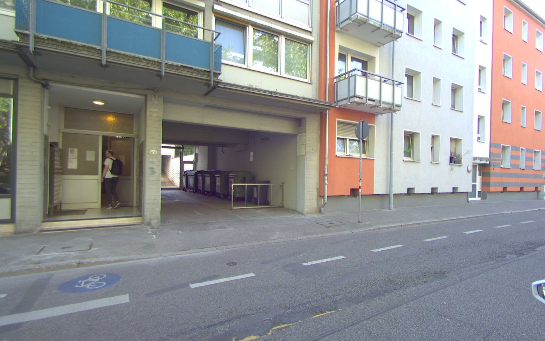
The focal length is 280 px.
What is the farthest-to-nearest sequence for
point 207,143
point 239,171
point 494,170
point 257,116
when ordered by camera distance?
point 494,170, point 207,143, point 239,171, point 257,116

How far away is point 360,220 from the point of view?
8.90 metres

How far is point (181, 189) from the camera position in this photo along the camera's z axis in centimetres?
1960

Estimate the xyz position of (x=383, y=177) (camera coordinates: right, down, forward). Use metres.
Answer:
(4.66, 0.19, 11.99)

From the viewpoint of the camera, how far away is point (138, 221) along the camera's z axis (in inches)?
299

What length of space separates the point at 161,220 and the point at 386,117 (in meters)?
9.70

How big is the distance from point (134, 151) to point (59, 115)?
2.27 meters

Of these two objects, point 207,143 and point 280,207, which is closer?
point 280,207

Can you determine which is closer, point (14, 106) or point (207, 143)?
point (14, 106)

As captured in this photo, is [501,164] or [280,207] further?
[501,164]

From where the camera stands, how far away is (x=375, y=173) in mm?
11745

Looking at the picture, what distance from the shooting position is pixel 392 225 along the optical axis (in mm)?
8758

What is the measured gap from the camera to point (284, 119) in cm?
1031

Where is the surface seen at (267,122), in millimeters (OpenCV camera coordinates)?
(-250, -1701, 9882)

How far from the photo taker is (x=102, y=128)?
9.06 meters

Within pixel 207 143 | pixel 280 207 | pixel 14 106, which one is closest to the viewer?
pixel 14 106

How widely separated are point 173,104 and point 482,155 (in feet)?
57.4

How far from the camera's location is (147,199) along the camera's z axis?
293 inches

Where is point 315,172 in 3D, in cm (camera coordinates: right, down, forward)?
(151, -1, 1031)

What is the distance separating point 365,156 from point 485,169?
1051 centimetres

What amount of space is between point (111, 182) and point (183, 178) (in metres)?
10.9

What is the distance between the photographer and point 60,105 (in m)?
8.46

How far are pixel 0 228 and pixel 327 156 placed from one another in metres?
9.20
